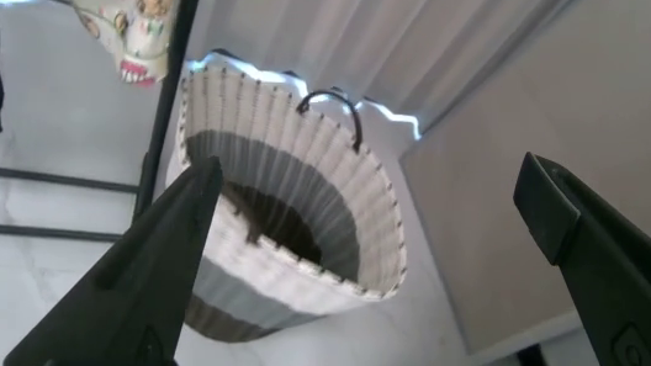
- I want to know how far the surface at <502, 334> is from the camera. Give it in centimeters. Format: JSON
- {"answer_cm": 118.2}
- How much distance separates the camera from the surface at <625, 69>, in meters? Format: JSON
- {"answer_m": 1.049}
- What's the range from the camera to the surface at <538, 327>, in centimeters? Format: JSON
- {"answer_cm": 110.5}
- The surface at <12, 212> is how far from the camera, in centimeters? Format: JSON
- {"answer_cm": 88.2}
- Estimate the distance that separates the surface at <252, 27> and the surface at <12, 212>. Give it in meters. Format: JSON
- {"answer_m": 0.887}
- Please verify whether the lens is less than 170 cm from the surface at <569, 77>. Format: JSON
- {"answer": true}
